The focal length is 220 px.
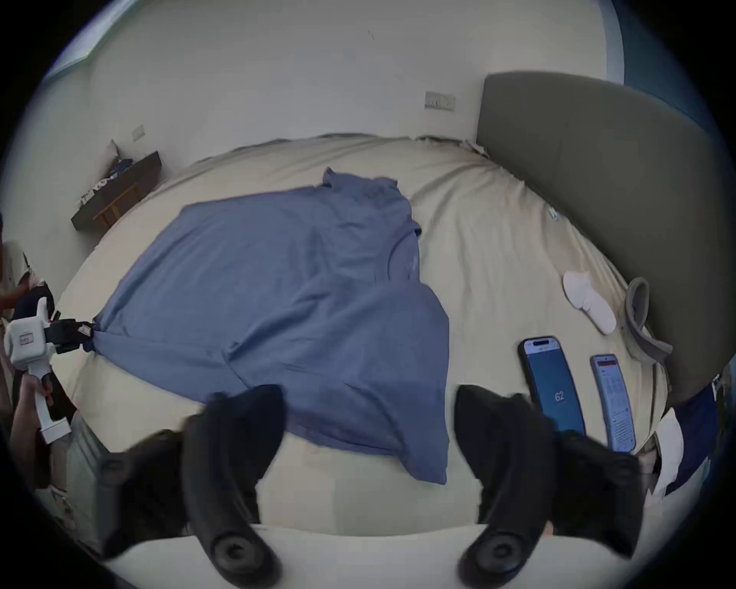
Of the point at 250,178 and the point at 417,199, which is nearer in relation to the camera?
the point at 417,199

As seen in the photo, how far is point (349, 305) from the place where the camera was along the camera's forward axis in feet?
0.83

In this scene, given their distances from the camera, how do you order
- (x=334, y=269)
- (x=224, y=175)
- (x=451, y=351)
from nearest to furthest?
(x=451, y=351) < (x=334, y=269) < (x=224, y=175)

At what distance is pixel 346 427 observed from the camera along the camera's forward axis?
0.546 feet

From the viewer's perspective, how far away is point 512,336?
0.747 ft

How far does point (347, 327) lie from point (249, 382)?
0.396 ft

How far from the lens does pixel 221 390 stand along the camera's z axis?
183 mm

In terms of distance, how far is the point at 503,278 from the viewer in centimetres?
29.2

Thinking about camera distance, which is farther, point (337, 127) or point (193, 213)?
point (337, 127)

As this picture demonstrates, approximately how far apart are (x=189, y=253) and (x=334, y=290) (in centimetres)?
33.5

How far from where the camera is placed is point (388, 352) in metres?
0.21

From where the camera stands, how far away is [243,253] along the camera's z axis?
12.99 inches

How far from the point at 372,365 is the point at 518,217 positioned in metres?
0.50

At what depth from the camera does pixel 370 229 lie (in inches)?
14.25

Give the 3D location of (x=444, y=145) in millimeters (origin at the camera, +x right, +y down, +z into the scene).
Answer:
(405, -795, 941)

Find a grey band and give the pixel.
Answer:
(637,315)

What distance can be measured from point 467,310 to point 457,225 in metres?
0.20

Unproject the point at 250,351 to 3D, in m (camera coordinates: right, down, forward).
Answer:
(-0.129, 0.063, 0.213)
